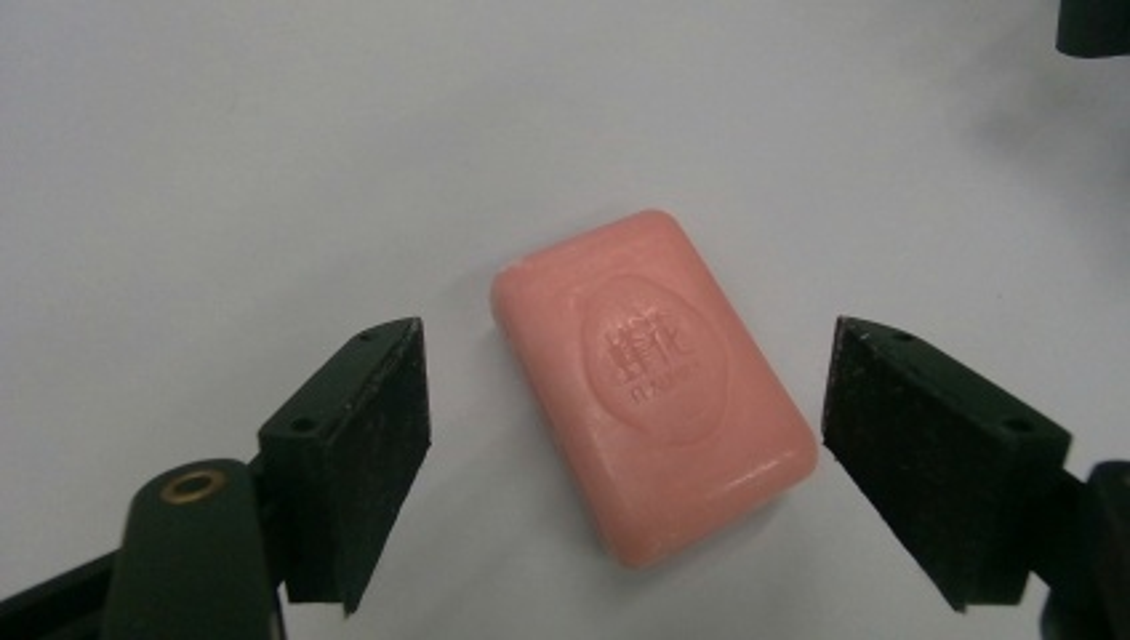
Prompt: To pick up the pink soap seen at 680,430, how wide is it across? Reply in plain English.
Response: I'd say 2.0 inches.

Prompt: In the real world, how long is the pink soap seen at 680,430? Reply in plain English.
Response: Roughly 2.9 inches at its longest.

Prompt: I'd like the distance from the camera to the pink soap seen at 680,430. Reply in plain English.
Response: Close to 5.0 inches.

